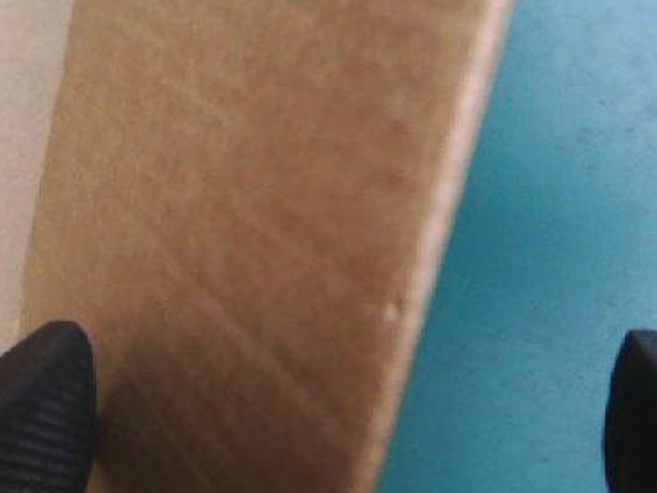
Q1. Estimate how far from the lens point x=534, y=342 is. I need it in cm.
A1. Depth: 18.7 centimeters.

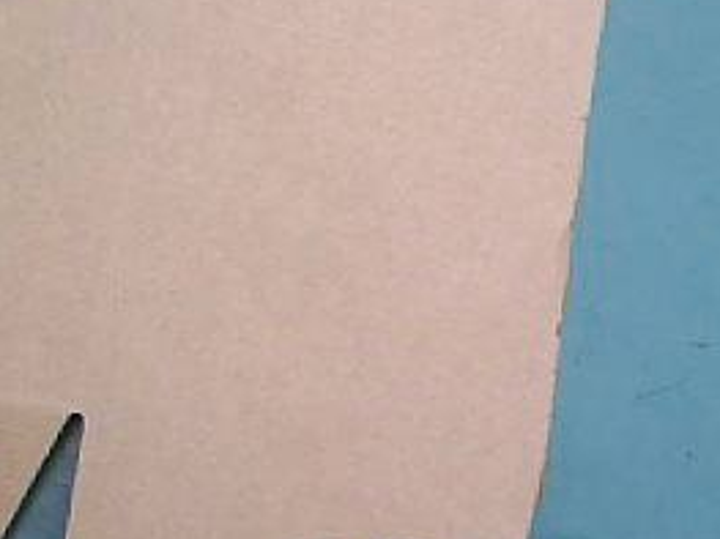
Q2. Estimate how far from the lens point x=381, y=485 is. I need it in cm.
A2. Depth: 28.7 centimeters.

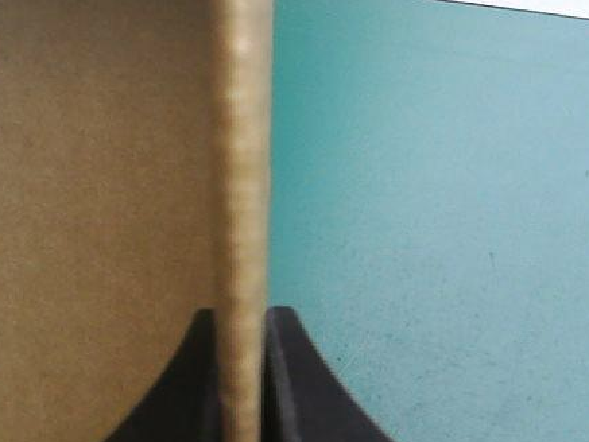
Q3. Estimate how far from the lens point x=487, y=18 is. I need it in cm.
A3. Depth: 52.9 centimeters.

